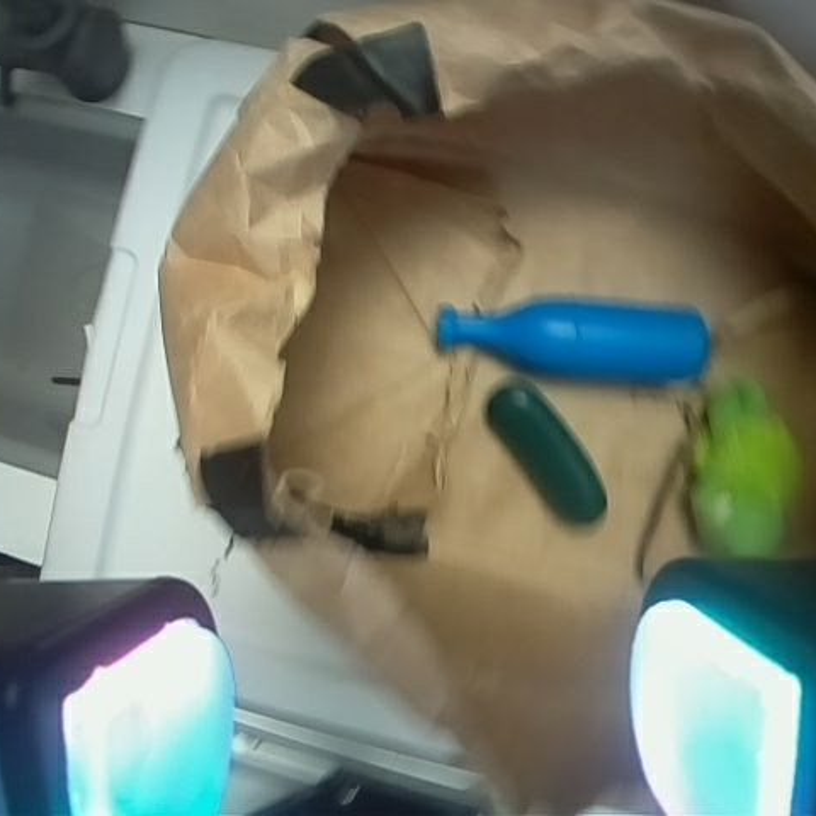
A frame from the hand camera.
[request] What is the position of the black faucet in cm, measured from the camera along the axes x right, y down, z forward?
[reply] -15.2, -16.7, 23.1
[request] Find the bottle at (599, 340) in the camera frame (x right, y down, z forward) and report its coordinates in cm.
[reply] 7.6, -3.0, 22.5
